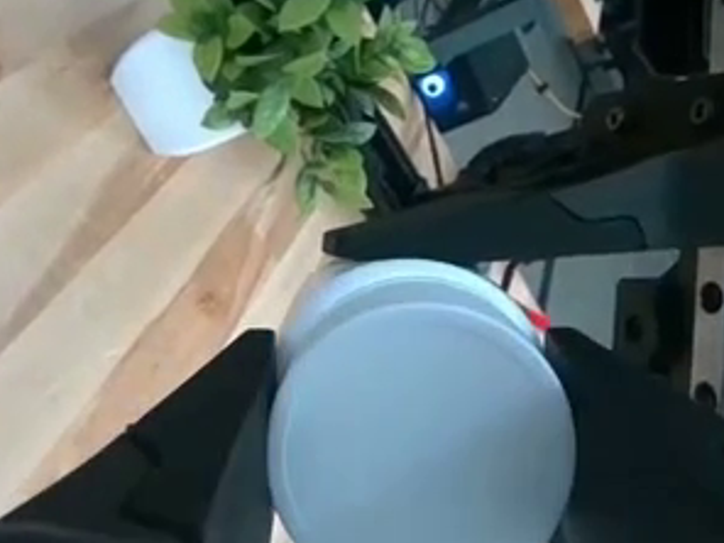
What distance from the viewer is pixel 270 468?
0.090 m

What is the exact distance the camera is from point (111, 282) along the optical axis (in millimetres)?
383

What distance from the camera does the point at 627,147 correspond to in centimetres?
14.3

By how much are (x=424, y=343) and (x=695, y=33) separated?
0.122 metres

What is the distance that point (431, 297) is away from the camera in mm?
90

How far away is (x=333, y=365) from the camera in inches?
3.48

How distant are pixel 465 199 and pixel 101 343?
27.6 centimetres

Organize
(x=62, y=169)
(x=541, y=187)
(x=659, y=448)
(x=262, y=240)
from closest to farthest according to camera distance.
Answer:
1. (x=659, y=448)
2. (x=541, y=187)
3. (x=62, y=169)
4. (x=262, y=240)

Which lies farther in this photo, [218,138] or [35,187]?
[218,138]

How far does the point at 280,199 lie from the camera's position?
1.688 ft

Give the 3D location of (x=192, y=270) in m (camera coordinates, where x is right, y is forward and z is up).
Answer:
(-0.093, 0.432, 0.001)

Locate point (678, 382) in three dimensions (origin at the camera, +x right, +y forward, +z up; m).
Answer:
(0.070, 0.178, -0.025)

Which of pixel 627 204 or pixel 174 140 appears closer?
pixel 627 204

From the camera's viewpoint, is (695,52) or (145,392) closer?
(695,52)

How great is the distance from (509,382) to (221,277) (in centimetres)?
37.2

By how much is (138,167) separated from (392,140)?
24.5 centimetres

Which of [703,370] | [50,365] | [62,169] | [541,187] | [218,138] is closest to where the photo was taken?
[541,187]

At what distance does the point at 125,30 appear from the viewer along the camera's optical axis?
0.436 metres

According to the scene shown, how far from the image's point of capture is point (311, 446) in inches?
3.51

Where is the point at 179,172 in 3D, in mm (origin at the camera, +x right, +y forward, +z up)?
(-102, 442, 56)

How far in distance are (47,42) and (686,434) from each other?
0.386 metres

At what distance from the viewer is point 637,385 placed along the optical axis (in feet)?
0.286

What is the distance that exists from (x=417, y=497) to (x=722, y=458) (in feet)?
0.109
